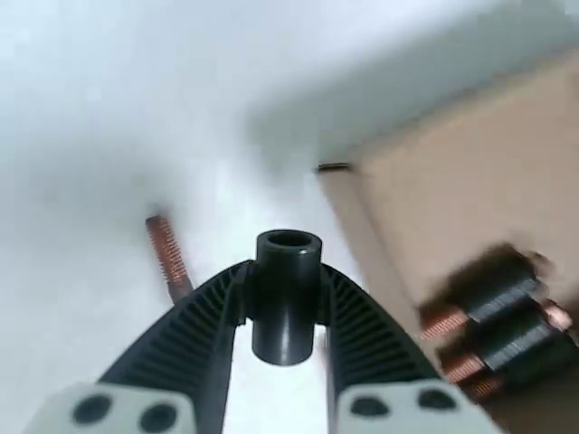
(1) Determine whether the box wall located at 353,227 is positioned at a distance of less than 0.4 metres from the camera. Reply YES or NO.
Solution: YES
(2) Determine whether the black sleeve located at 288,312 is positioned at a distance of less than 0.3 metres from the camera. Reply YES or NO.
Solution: YES
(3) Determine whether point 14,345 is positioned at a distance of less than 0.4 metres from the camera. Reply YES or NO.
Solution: YES
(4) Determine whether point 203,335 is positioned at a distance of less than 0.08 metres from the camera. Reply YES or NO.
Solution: NO
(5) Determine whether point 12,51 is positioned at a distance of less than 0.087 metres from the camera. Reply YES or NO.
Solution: NO
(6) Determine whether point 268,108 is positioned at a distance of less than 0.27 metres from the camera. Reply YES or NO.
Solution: YES
